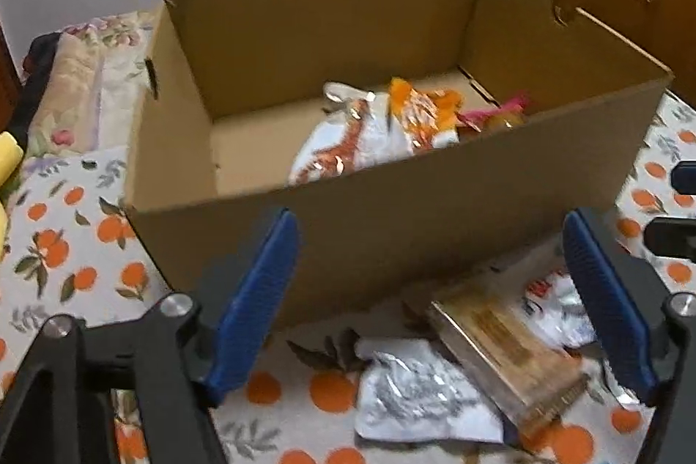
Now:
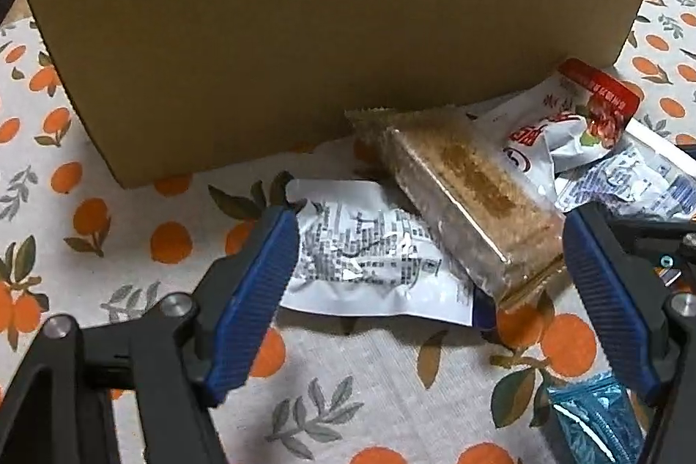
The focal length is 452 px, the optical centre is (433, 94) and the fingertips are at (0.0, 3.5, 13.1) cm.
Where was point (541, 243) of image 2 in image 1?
[552, 384]
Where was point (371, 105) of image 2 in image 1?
[415, 278]
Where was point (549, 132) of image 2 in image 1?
[558, 285]
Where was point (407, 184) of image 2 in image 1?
[448, 341]
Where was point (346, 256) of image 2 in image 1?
[409, 400]
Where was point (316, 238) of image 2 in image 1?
[385, 389]
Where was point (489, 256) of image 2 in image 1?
[513, 399]
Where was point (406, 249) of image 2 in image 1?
[453, 393]
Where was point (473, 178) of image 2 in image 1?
[499, 335]
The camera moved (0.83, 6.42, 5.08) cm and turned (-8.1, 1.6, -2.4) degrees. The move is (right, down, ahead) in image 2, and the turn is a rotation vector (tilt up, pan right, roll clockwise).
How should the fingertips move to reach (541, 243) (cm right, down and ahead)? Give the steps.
In image 1: (552, 384)
Lens distortion: too large to triangulate
Estimated depth ≈ 15.3 cm
Right of the camera ≈ 3.9 cm
Down from the camera ≈ 5.4 cm
Offset = (right, down, depth) - fingertips = (3.9, 5.4, 15.3) - (0.0, 3.5, 13.1) = (3.9, 1.9, 2.2) cm
If I closed now, would that point be between the fingertips? no
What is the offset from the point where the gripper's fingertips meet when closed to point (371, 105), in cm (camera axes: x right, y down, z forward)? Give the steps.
In image 1: (415, 278)
Lens distortion: too large to triangulate
Estimated depth ≈ 21.3 cm
Right of the camera = (x - centre x) * depth / focal length = (371 - 433) * 21.3 / 452 = -2.9 cm
Down from the camera = (y - centre y) * depth / focal length = (105 - 94) * 21.3 / 452 = 0.5 cm
Offset = (right, down, depth) - fingertips = (-2.9, 0.5, 21.3) - (0.0, 3.5, 13.1) = (-2.9, -3.0, 8.2) cm
If I closed now, would that point be between the fingertips? no
